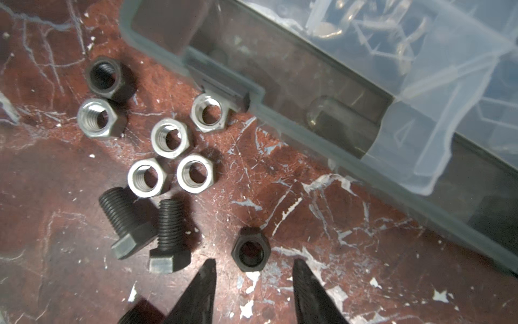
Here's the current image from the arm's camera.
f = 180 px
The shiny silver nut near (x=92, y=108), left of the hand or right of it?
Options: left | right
left

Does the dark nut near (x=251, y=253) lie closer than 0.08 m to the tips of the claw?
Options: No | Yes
Yes

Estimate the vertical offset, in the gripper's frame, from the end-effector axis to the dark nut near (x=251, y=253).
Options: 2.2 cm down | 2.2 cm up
2.2 cm down

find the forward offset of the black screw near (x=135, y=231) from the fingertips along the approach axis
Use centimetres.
2.0 cm

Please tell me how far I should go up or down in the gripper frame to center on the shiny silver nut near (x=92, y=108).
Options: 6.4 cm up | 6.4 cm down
6.4 cm up

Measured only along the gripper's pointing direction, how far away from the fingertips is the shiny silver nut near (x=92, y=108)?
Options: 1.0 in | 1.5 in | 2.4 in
2.4 in

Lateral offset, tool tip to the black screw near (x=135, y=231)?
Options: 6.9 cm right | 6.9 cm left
6.9 cm left

